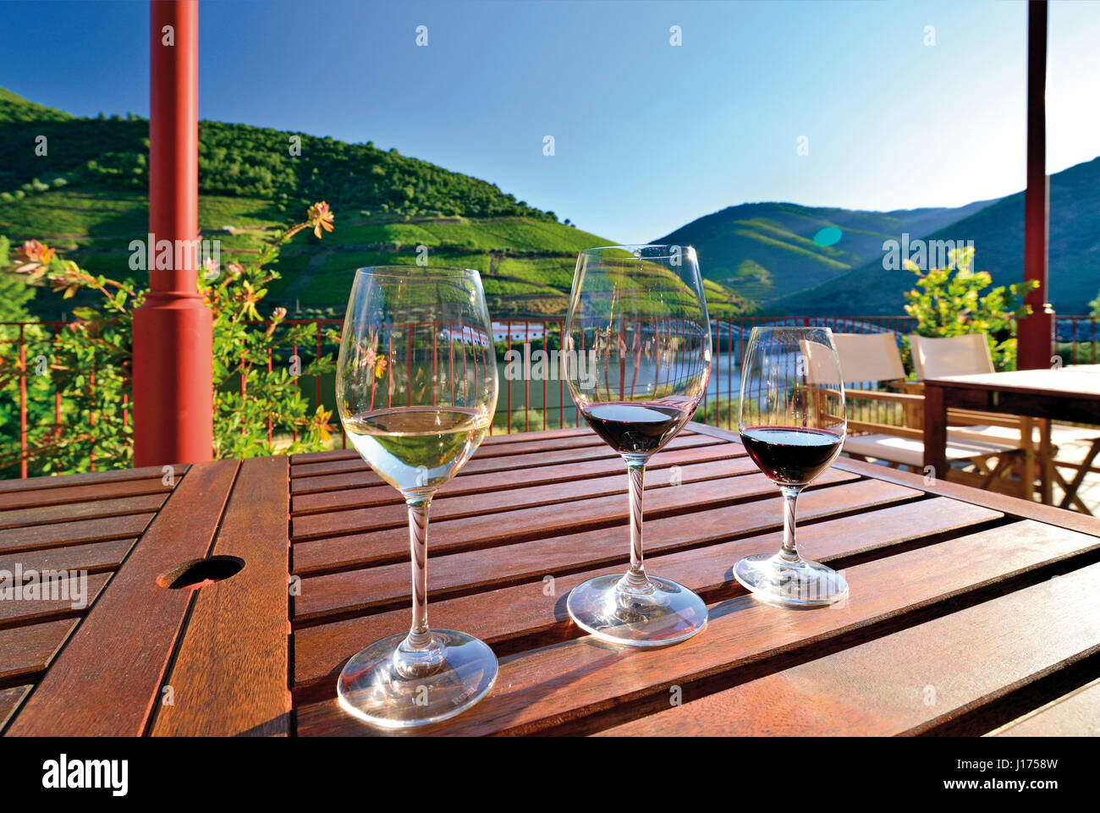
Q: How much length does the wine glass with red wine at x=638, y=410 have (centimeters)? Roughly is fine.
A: 22
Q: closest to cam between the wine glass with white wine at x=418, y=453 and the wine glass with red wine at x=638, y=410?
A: wine glass with white wine
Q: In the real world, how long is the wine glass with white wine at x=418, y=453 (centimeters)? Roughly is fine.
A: 22
